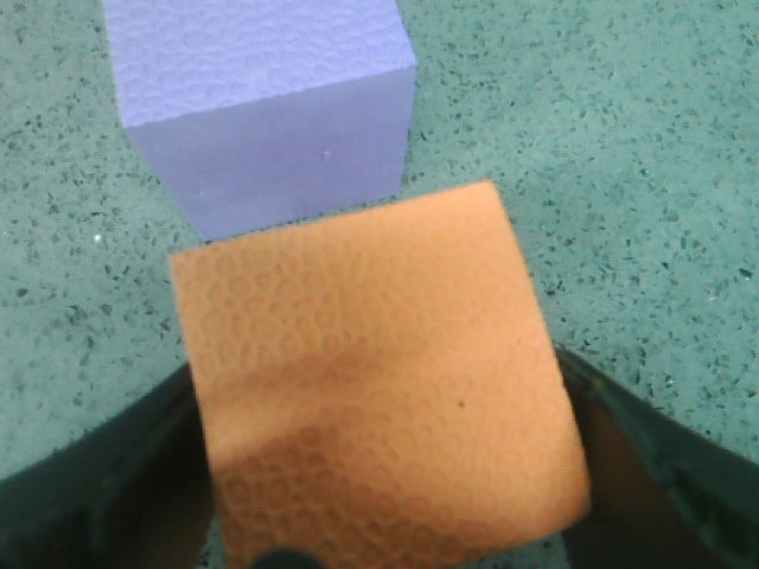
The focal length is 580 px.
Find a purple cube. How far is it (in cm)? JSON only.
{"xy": [265, 109], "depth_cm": 11.9}
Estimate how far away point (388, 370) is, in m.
0.092
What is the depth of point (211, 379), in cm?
8.9
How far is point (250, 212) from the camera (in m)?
0.159
